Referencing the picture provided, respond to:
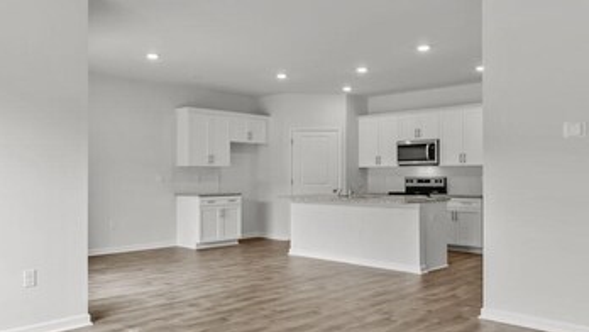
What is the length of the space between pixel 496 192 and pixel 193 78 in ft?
16.8

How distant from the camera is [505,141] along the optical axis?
4.26 meters

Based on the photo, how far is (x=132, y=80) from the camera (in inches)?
314

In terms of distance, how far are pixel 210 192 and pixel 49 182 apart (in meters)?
5.29

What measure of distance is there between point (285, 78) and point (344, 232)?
2589 mm

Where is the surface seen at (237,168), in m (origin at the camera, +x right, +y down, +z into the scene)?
(-1.06, 0.05, 9.55)

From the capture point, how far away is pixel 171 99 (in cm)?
851

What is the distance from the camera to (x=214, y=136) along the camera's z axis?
871 centimetres

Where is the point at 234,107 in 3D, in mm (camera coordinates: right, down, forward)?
(-1114, -1061, 9545)

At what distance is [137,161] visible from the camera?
316 inches

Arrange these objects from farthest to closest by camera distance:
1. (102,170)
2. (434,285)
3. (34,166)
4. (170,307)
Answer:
(102,170), (434,285), (170,307), (34,166)

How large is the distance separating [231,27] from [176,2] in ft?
2.89

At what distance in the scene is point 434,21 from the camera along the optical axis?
514cm

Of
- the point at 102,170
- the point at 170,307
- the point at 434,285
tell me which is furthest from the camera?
the point at 102,170

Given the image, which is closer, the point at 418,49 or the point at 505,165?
the point at 505,165

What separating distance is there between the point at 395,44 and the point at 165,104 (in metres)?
4.03

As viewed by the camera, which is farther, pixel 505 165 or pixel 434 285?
pixel 434 285

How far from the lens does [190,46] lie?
19.6 feet

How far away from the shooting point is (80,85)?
394 cm

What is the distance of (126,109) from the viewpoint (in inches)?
310

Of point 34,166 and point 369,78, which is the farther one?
point 369,78

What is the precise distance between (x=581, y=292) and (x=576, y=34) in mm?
1860

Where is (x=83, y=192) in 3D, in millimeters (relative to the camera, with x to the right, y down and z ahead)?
(-1641, 205, 3967)
